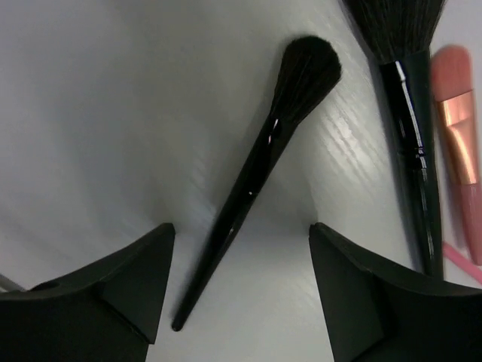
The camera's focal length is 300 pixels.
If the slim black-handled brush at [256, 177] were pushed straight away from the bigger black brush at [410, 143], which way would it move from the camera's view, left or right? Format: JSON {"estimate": "left"}
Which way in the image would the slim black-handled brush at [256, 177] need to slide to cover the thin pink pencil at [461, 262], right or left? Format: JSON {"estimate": "right"}
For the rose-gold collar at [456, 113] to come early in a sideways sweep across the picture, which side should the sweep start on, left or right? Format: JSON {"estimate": "right"}
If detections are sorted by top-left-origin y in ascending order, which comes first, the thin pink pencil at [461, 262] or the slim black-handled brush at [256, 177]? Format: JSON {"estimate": "the slim black-handled brush"}
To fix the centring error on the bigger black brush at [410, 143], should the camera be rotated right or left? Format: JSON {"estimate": "right"}
